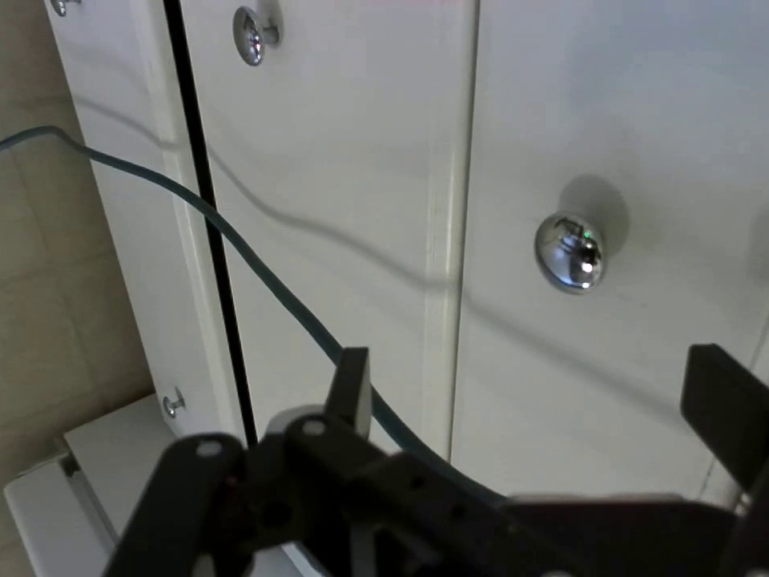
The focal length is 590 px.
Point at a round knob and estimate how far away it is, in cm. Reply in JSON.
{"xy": [569, 253], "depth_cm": 22.3}
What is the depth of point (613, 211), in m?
0.217
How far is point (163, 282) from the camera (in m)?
0.620
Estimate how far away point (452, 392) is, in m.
0.330
